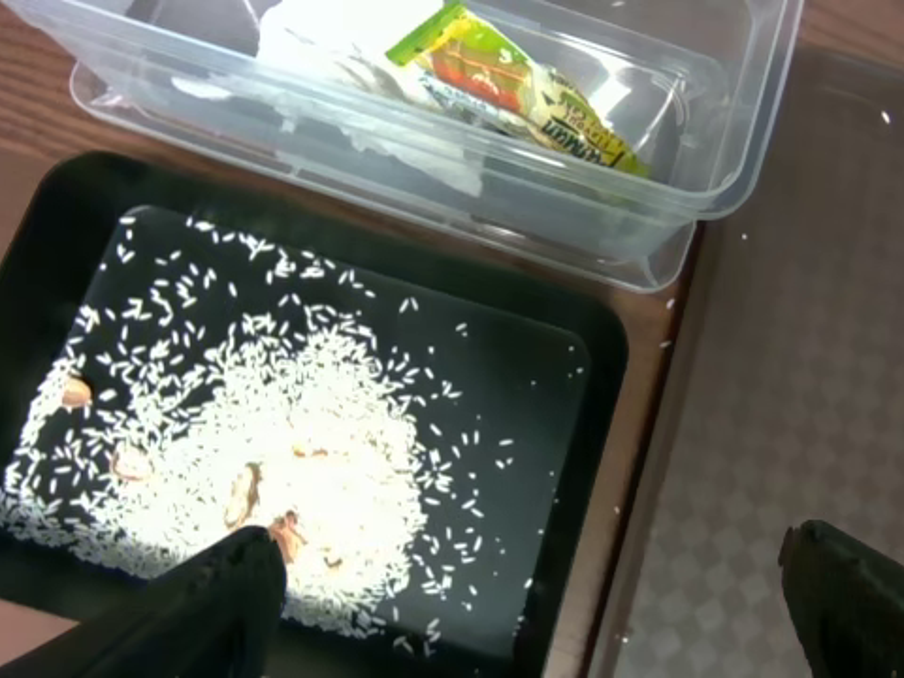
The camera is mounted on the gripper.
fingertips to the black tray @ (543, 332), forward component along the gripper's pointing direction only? 20.9 centimeters
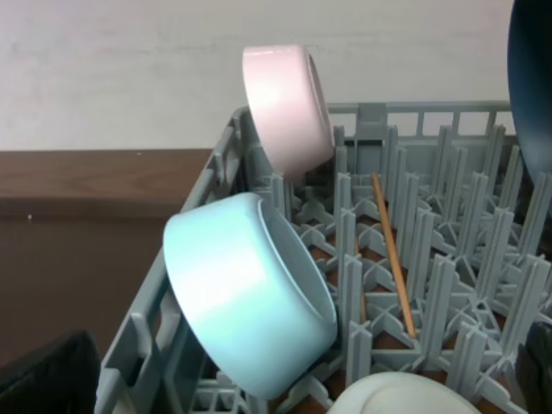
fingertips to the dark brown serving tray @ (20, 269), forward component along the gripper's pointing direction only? 25.7 centimeters
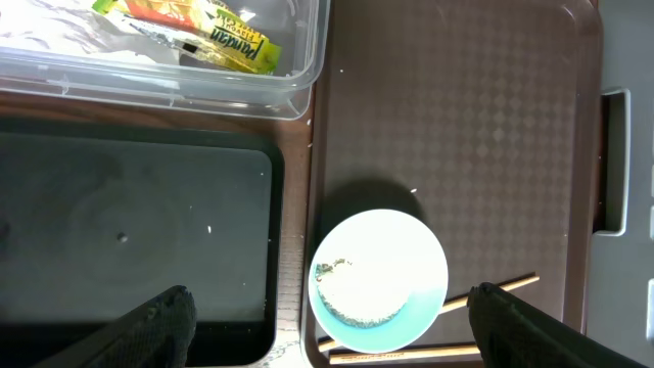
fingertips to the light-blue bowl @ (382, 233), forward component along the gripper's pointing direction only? 18.4 centimeters
